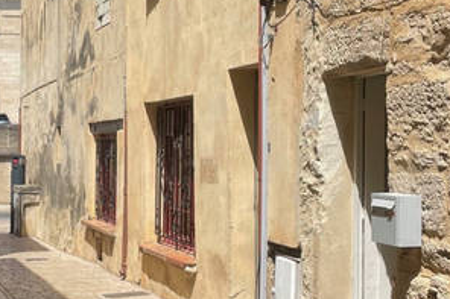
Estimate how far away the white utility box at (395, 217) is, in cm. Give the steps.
Opposite edges: (395, 193), (395, 249)
Actual size ≈ 30.9 cm
Size in the image = 249 - 193 = 56 px
Focal length ≈ 950 px
Distance = focal length × actual size / size in the image = 950 × 30.9 / 56 = 524.2 cm
